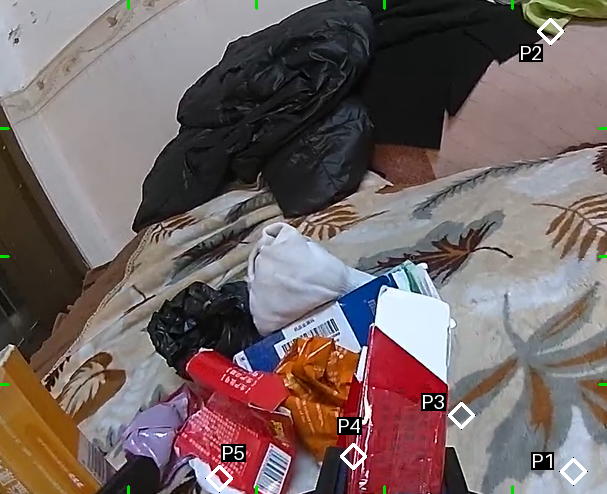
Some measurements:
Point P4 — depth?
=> 3.6 inches
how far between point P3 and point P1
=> 3.0 inches
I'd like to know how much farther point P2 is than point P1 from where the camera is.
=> 14.3 inches
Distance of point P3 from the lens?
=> 8.7 inches
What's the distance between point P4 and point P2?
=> 26.2 inches
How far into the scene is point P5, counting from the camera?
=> 9.2 inches
